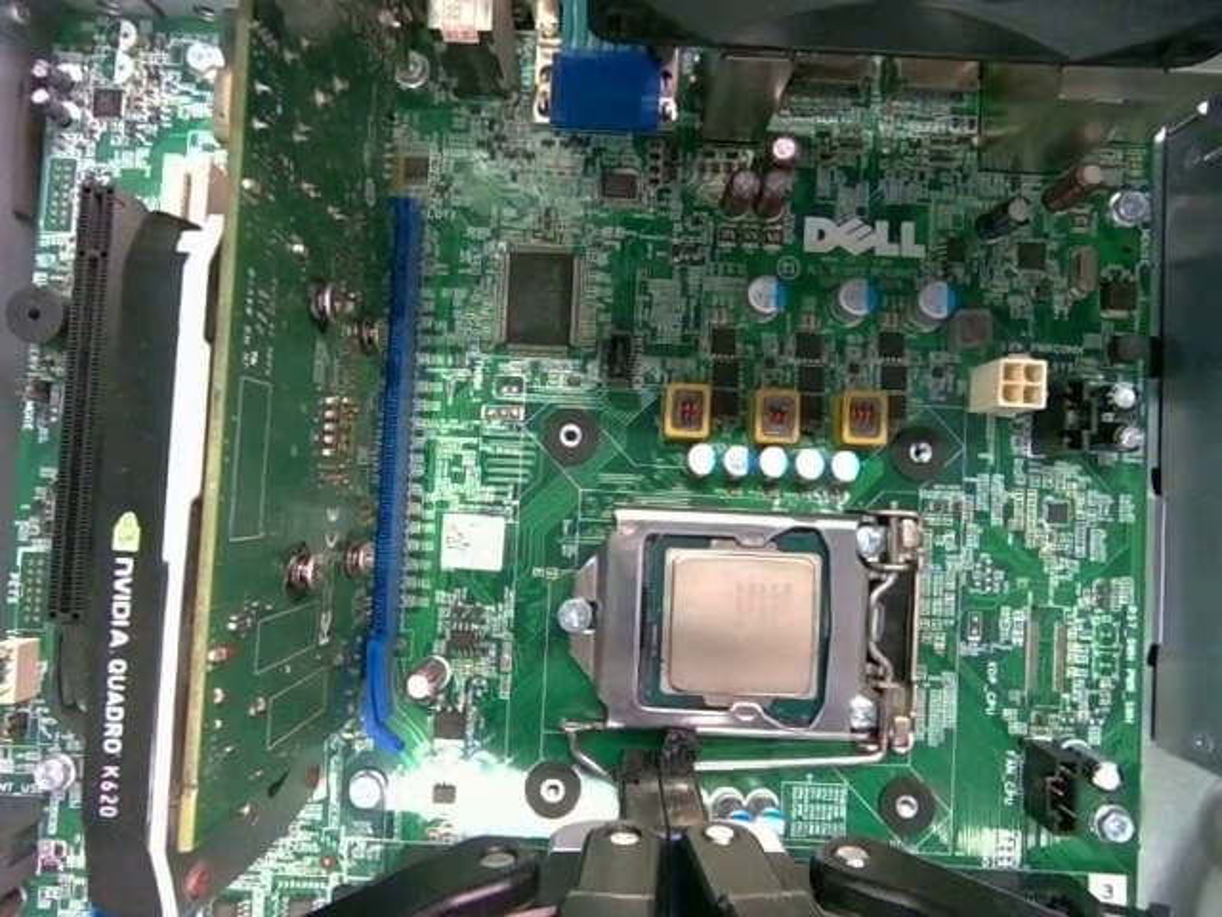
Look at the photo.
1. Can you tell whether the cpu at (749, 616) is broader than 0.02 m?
yes
